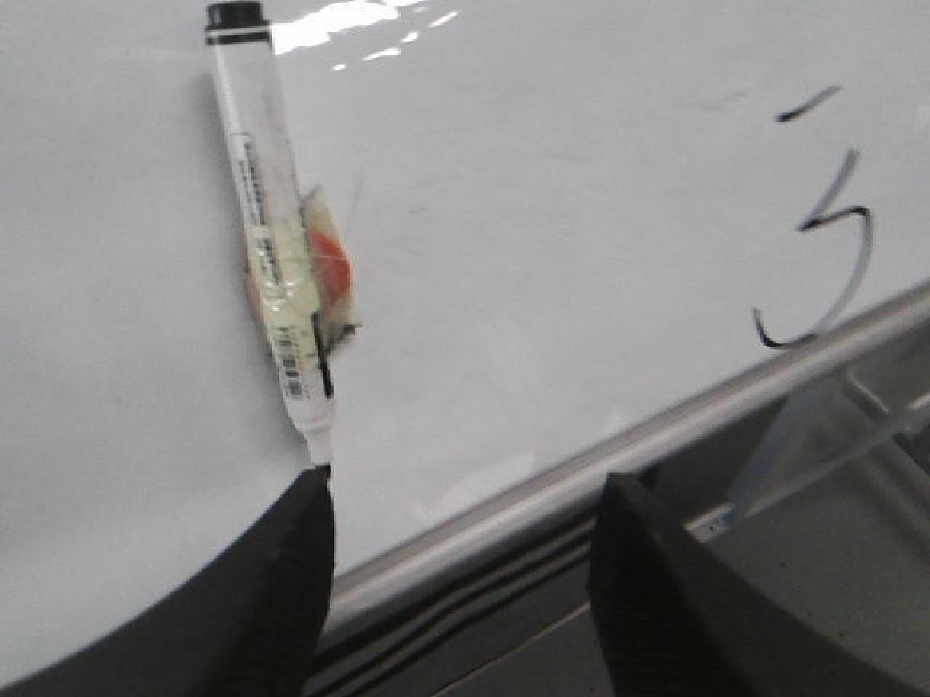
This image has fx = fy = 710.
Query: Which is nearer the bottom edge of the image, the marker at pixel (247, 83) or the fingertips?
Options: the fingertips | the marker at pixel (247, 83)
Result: the fingertips
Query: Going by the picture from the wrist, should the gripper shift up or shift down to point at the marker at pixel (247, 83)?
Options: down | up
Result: up
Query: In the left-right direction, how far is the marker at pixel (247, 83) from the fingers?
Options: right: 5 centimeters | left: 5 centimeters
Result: left: 5 centimeters
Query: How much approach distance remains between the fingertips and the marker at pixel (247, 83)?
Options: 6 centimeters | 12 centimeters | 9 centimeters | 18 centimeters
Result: 9 centimeters
